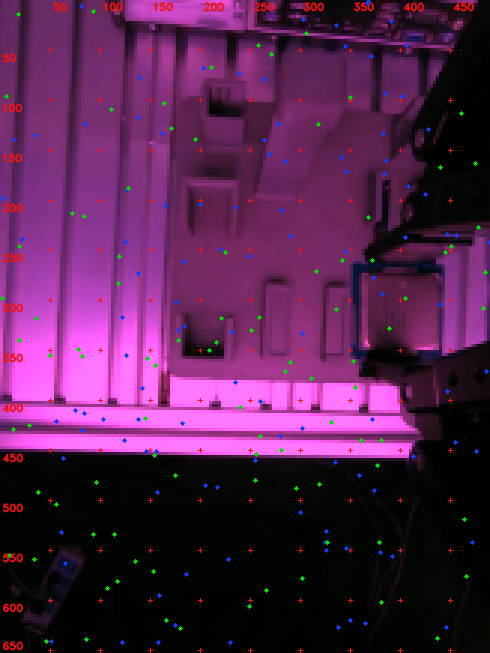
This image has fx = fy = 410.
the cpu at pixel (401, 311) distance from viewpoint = 15.4cm
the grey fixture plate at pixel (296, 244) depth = 31.5cm
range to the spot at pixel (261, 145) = 31.4cm
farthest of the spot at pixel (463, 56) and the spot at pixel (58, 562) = the spot at pixel (58, 562)
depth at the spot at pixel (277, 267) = 31.3cm
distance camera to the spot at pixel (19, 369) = 30.6cm
